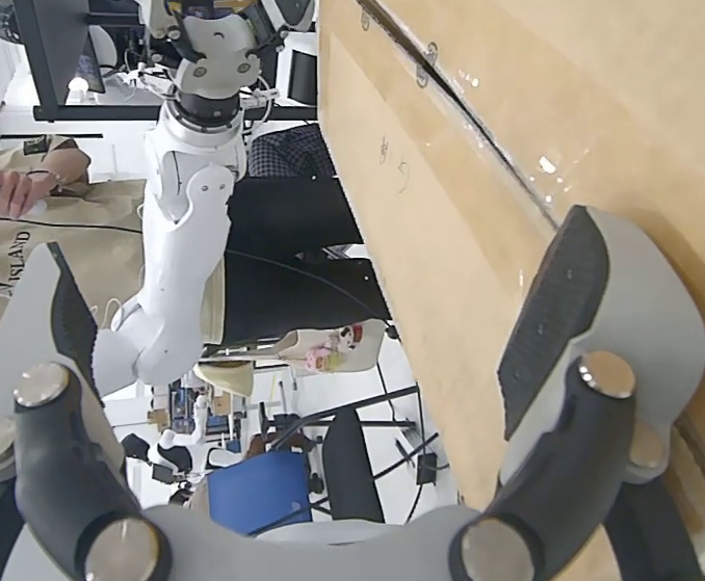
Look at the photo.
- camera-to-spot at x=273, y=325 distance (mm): 1021
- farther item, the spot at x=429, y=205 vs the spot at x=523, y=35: spot at x=429, y=205
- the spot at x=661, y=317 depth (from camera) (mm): 81
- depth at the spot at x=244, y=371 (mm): 1469
